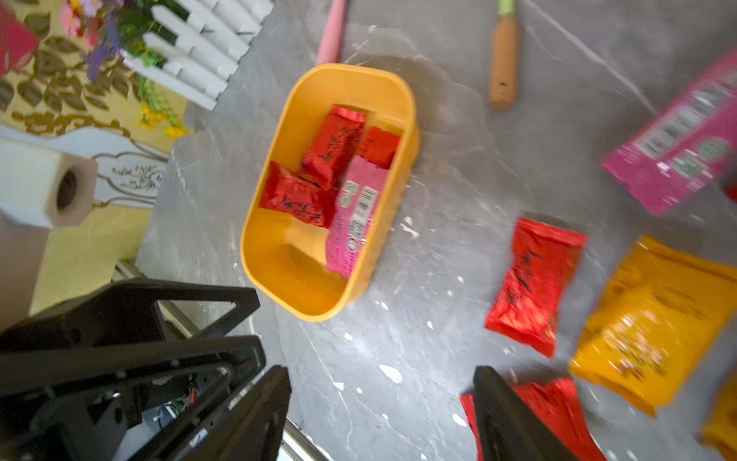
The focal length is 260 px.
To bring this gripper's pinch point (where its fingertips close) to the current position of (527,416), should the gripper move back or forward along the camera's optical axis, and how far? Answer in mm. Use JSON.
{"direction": "back", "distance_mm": 24}

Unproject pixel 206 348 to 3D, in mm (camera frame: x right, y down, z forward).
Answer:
(-72, 47, 111)

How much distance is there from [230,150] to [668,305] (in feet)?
1.771

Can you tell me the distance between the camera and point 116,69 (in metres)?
0.444

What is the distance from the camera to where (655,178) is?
19.2 centimetres

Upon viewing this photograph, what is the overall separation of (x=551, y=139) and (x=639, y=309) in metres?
0.148

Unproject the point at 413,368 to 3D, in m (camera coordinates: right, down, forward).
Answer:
(0.041, 0.135, 0.274)

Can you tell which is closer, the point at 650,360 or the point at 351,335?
the point at 650,360

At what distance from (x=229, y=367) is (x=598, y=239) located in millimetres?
284

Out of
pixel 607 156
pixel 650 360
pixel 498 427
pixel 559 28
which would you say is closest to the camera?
pixel 498 427

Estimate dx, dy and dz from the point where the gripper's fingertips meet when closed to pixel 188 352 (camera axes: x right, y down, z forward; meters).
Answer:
(-0.078, -0.004, 0.013)

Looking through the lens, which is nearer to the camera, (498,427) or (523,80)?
(498,427)

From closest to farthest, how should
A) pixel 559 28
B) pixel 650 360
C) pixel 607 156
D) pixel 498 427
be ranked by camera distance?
pixel 498 427, pixel 650 360, pixel 607 156, pixel 559 28

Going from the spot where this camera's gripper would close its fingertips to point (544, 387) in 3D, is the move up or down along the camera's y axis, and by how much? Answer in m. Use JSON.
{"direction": "down", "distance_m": 0.069}

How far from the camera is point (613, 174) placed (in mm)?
209

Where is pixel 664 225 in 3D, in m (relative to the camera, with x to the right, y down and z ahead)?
(0.231, -0.005, 0.206)

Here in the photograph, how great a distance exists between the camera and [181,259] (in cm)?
46.1

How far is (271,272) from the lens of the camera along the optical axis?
325mm

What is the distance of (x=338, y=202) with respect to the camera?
0.272 m

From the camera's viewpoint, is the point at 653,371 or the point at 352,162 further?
the point at 352,162

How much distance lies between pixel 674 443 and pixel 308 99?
44.3 centimetres

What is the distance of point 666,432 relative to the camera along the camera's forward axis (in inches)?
7.62

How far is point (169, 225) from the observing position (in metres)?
0.487

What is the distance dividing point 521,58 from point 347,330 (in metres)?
0.332

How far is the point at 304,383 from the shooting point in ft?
1.074

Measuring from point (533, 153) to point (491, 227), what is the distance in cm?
7.6

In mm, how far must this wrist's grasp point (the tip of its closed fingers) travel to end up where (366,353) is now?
217
